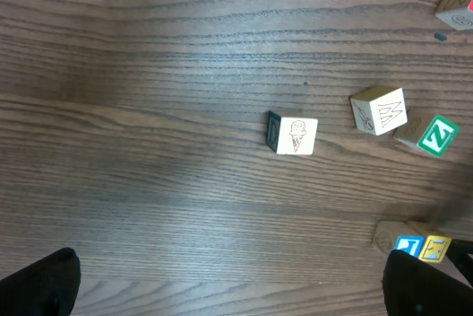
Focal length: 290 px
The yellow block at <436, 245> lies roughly 28.8 centimetres from the fingertips.
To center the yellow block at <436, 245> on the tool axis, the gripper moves 20.9 centimetres to the right and 12.8 centimetres down.
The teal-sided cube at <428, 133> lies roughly 23.6 centimetres from the fingertips.
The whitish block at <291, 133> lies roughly 14.9 centimetres from the fingertips.
